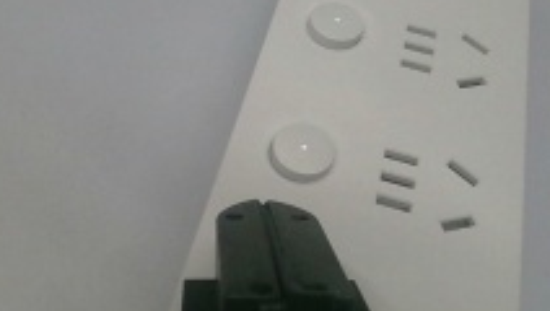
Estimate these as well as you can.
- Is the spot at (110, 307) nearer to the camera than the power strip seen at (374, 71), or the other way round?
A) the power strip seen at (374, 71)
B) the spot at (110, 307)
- B
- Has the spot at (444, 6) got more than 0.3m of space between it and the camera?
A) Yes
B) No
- B
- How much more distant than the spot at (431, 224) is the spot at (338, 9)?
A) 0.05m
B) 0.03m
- B
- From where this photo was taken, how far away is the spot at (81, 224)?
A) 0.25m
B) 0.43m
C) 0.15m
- C
